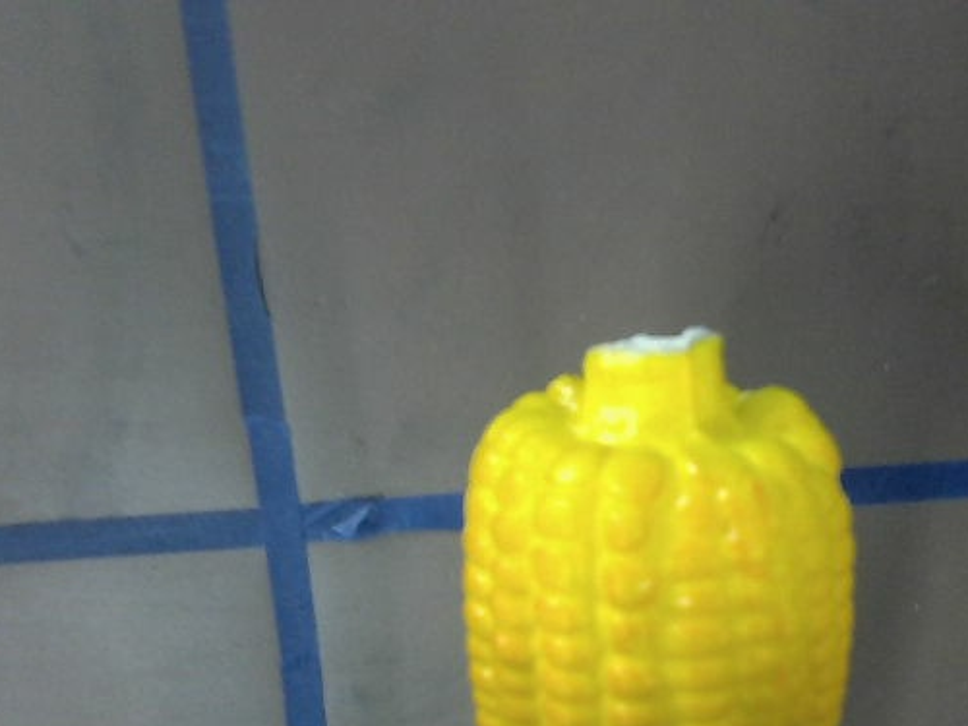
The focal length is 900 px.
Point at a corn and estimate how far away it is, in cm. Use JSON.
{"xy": [661, 517], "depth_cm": 9.6}
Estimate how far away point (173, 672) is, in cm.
22.7
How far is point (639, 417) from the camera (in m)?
0.102
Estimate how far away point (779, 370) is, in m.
0.216
